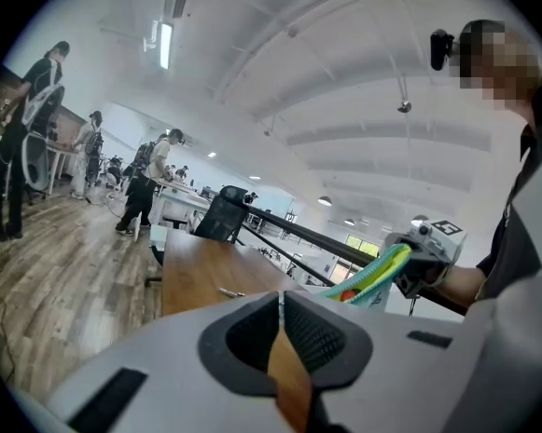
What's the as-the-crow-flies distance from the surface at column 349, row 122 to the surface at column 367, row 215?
Straight line: 3.705 meters.
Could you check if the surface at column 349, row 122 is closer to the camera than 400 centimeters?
yes
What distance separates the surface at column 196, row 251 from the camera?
0.581 meters from the camera.
